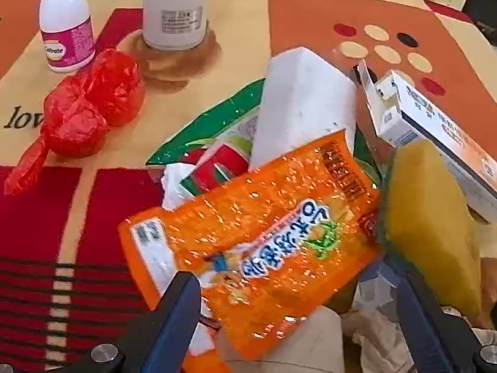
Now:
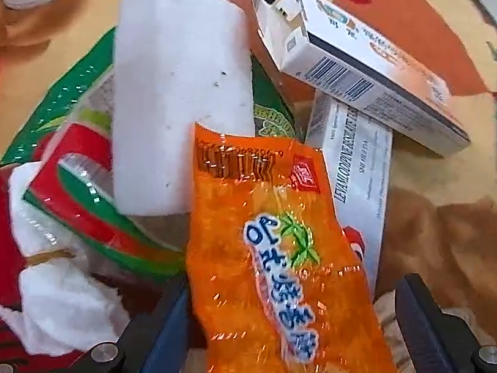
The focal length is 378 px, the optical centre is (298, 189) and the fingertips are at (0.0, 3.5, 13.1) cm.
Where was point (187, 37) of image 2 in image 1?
[315, 96]
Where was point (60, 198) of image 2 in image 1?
[215, 188]
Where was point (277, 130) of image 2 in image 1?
[370, 178]
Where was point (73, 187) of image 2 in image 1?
[224, 183]
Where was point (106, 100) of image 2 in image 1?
[250, 132]
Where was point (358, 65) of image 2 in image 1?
[432, 139]
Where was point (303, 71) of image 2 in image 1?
[394, 139]
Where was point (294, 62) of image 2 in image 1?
[388, 131]
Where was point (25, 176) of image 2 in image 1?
[180, 170]
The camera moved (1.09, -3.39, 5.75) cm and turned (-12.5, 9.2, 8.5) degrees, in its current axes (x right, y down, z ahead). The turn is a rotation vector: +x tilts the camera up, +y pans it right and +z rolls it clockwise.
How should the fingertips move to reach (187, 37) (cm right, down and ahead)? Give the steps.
In image 1: (315, 96)
Lens distortion: too large to triangulate
Estimated depth ~ 12.2 cm
Right of the camera ~ -3.9 cm
Down from the camera ~ -5.4 cm
From the fingertips = (right, down, depth) - fingertips = (-3.9, -5.4, 12.2) - (0.0, 3.5, 13.1) = (-3.9, -8.9, -0.9) cm
Would the fingertips close on that exact spot? no
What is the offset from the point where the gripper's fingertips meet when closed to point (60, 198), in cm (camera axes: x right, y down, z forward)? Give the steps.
In image 1: (215, 188)
Lens distortion: too large to triangulate
Estimated depth ~ 11.6 cm
Right of the camera ~ -8.5 cm
Down from the camera ~ 0.3 cm
From the fingertips = (right, down, depth) - fingertips = (-8.5, 0.3, 11.6) - (0.0, 3.5, 13.1) = (-8.5, -3.2, -1.5) cm
Would the fingertips close on that exact spot? no
